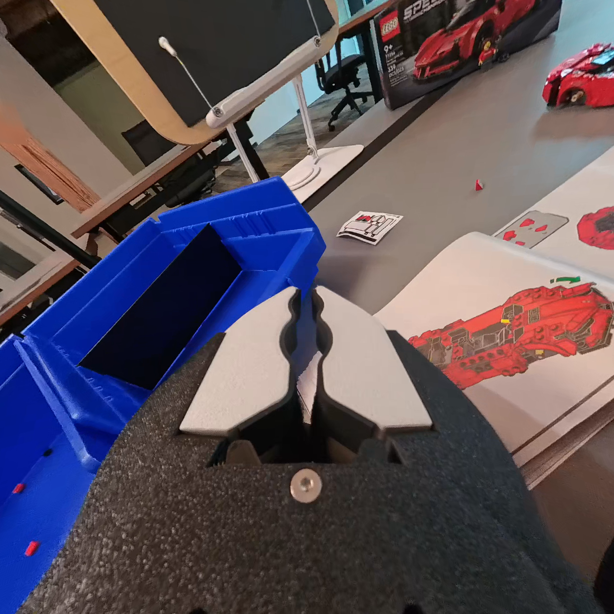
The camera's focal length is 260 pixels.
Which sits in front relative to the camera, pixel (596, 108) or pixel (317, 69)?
Pixel (596, 108)

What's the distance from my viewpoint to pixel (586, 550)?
10.3 centimetres

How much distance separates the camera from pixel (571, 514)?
11.0 centimetres

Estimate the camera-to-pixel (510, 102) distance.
34.8 centimetres

